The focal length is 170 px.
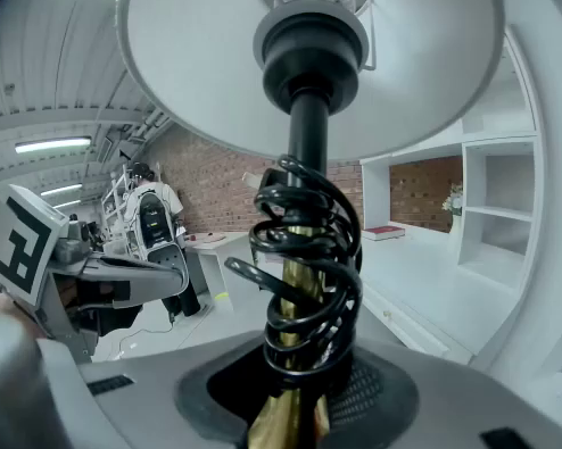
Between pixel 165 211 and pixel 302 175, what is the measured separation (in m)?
1.82

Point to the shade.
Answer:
[211,61]

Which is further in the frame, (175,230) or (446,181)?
(175,230)

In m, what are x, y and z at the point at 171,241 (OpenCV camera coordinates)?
(-1.056, 0.138, 1.535)

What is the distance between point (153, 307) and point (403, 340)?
2.70 meters

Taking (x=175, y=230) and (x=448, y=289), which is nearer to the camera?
(x=448, y=289)

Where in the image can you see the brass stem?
(288, 443)

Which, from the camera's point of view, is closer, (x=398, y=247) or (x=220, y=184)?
(x=398, y=247)

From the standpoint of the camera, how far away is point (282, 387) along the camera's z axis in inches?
2.51

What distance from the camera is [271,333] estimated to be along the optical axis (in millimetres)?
78

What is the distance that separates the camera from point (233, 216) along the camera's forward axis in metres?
2.08

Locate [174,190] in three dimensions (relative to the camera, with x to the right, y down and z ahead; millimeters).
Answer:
(-1727, -583, 2638)

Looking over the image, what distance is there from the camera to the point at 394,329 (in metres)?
0.42

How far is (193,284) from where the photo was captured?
198.1cm

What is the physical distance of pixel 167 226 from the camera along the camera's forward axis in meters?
1.55

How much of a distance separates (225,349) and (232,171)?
6.806 ft

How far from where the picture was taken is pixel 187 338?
4.253ft

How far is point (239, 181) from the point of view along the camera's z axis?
1.93m

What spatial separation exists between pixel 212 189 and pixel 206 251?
96.2cm
